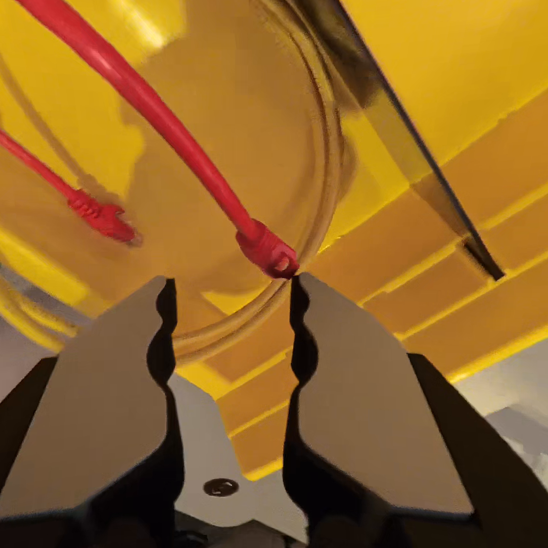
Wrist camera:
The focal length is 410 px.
Tell me which of pixel (x=238, y=13) and pixel (x=80, y=419) is more distant from the lens.
pixel (x=238, y=13)
Tell me which of pixel (x=343, y=143) and pixel (x=428, y=318) is more distant from the lens.
pixel (x=343, y=143)
Tell me which of pixel (x=278, y=361) and pixel (x=116, y=99) is more distant from the lens.
pixel (x=278, y=361)
Report the depth value at pixel (x=119, y=207). A rough figure will do.
around 20 centimetres
Any idea how far pixel (x=428, y=318) is from pixel (x=238, y=13)? A rough figure will do.
around 14 centimetres
Pixel (x=119, y=207) and pixel (x=116, y=99): distance? A rough figure will do.
around 5 centimetres
